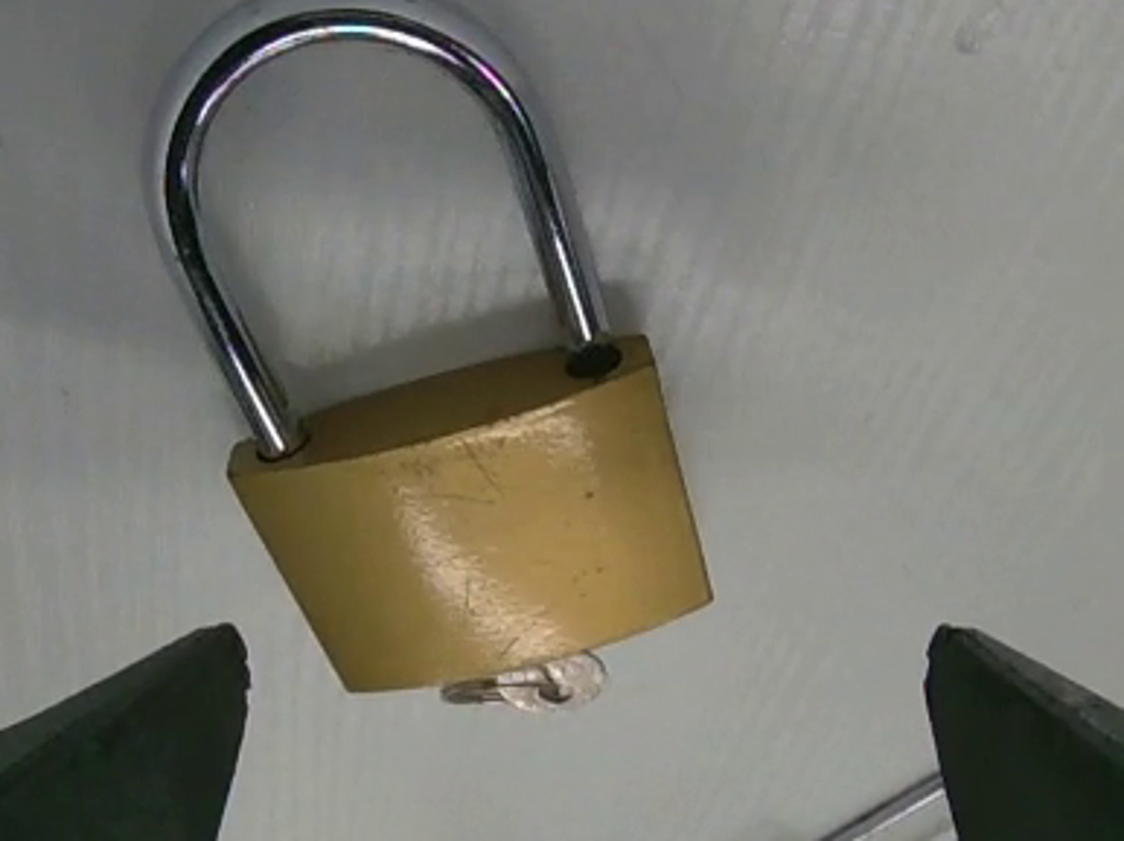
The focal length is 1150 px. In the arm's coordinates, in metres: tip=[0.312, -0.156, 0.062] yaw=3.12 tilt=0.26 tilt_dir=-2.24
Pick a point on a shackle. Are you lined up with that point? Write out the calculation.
Shackle: pixel (304, 16)
Where the gripper would land: (554, 505)
Gap right in the picture ~ -0.026 m
Gap up in the picture ~ 0.067 m
Picture right, in the arm's axes = (cos(yaw), sin(yaw)) = (cos(3.12), sin(3.12)) = (-1.000, 0.022)
Picture up, in the arm's axes = (-sin(yaw), cos(yaw)) = (-0.022, -1.000)
Move = gap right * picture right + gap up * picture up = -0.026 * (-1.000, 0.022) + 0.067 * (-0.022, -1.000) = (0.025, -0.068) m
Target = tip + move = (0.312, -0.156) + (0.025, -0.068) = (0.337, -0.224) m
Distance to move = sqrt(0.025**2 + (-0.068)**2) = 0.072 m
Lined up (within 0.02 m)? 0.072 >= 0.02, so no
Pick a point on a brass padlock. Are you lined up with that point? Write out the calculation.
Brass padlock: pixel (484, 519)
Where the gripper would land: (554, 505)
Gap right in the picture ~ -0.011 m
Gap up in the picture ~ -0.002 m
Picture right, in the arm's axes = (cos(yaw), sin(yaw)) = (cos(3.12), sin(3.12)) = (-1.000, 0.022)
Picture up, in the arm's axes = (-sin(yaw), cos(yaw)) = (-0.022, -1.000)
Move = gap right * picture right + gap up * picture up = -0.011 * (-1.000, 0.022) + (-0.002) * (-0.022, -1.000) = (0.011, 0.002) m
Target = tip + move = (0.312, -0.156) + (0.011, 0.002) = (0.323, -0.154) m
Distance to move = sqrt(0.011**2 + 0.002**2) = 0.011 m
Lined up (within 0.02 m)? 0.011 < 0.02, so yes
